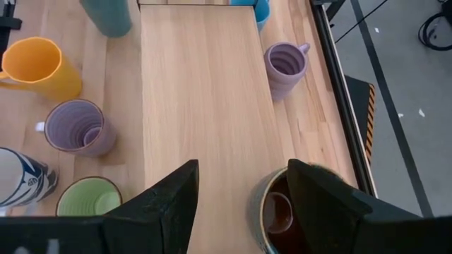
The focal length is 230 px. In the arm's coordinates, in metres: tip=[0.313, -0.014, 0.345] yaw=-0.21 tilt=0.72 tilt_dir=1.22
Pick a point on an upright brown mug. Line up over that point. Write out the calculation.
Upright brown mug: at (283, 211)
Spot straight below the gripper: (212, 196)
Error right in the picture ≈ 0.096 m
Error up in the picture ≈ -0.017 m
Picture right, in the arm's axes = (cos(yaw), sin(yaw)) = (cos(-0.21), sin(-0.21)) = (0.978, -0.208)
Picture up, in the arm's axes = (-sin(yaw), cos(yaw)) = (0.208, 0.978)
Move = error right × picture right + error up × picture up = 0.096 × (0.978, -0.208) + (-0.017) × (0.208, 0.978) = (0.090, -0.037) m
Target = tip + move = (0.313, -0.014) + (0.090, -0.037) = (0.403, -0.051) m
Distance to move = √(0.090² + (-0.037)²) = 0.097 m
Lined up before moving (within 0.02 m)? 0.097 ≥ 0.02, so no
